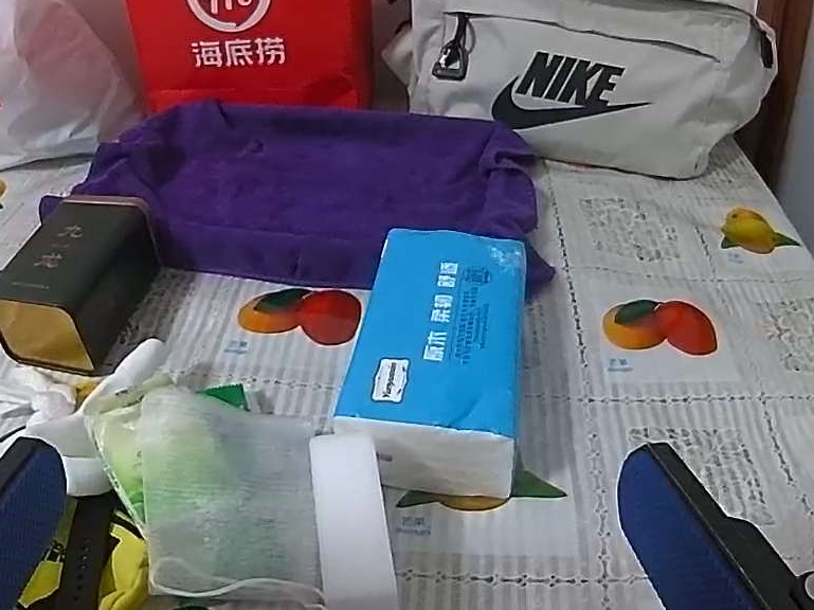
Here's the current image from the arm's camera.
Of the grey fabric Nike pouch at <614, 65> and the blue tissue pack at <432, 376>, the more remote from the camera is the grey fabric Nike pouch.
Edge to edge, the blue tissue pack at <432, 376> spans 84 millimeters.
